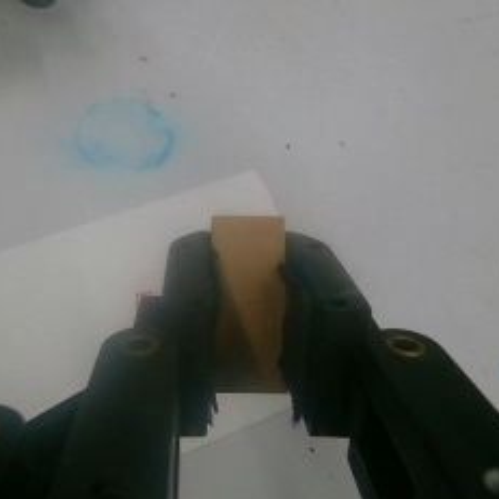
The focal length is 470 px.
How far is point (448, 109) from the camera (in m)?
0.27
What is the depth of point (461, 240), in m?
0.23
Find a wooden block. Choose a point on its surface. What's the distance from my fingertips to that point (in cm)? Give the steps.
Where the fingertips would meet: pixel (243, 286), depth ≈ 11.2 cm
Wooden block: pixel (247, 236), depth ≈ 9.9 cm
Forward = object depth - fingertip depth = 9.9 - 11.2 = -1.3 cm
Right of the fingertips ≈ 0.0 cm
Down from the fingertips ≈ -1.1 cm
Total distance = √(forward² + right² + down²) = √((-1.3)² + 0.0² + (-1.1)²) = 1.7 cm
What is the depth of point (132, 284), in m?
0.20
